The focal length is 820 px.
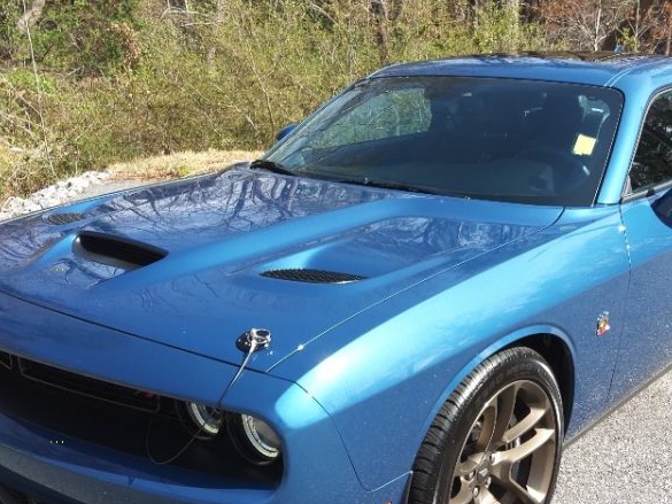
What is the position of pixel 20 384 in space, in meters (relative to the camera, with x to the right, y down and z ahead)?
(-0.88, 0.37, 2.32)

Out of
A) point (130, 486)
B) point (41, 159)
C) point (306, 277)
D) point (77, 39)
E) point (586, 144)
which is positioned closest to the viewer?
point (130, 486)

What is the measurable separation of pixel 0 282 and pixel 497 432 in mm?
1490

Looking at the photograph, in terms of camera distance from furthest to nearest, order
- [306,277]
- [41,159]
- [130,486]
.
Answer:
[41,159]
[306,277]
[130,486]

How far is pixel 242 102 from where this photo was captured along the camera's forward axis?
11.5 m

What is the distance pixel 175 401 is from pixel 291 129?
2.36 m

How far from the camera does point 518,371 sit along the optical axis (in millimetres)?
2299

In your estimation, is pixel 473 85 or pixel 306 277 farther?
pixel 473 85

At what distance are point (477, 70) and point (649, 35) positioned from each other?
16.6 m

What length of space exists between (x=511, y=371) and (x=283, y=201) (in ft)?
3.84

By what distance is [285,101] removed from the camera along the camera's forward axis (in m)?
11.5

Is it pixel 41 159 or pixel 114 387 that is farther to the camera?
pixel 41 159

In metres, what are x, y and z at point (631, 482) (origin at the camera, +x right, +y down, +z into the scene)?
(1.10, 0.86, 3.00)

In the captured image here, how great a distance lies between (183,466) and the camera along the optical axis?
1.90 meters

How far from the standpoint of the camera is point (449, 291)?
2172mm

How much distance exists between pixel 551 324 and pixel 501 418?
321mm

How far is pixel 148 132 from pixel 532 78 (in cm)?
909

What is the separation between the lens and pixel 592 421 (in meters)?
2.89

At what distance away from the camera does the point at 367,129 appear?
3741 millimetres

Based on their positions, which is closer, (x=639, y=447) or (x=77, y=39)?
(x=639, y=447)

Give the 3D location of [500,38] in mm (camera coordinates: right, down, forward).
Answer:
(2390, -3098, 11965)

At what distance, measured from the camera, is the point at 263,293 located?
217 centimetres

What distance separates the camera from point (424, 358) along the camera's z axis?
78.8 inches
